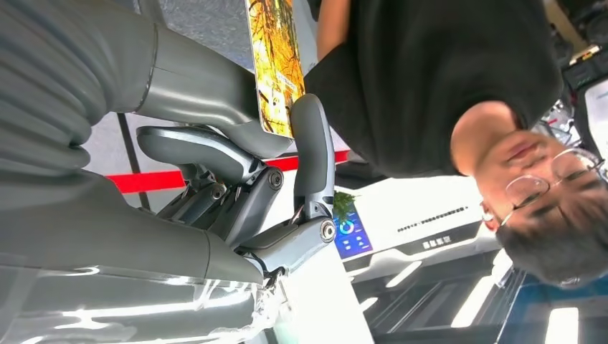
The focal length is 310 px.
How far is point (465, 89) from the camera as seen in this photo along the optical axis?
0.543 m

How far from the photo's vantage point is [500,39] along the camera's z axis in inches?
21.14

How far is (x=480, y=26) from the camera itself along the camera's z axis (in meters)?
0.538

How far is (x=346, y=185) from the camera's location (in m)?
1.040

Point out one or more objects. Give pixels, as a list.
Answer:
- yellow picture card (276, 64)

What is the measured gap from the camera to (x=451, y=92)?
0.552 m
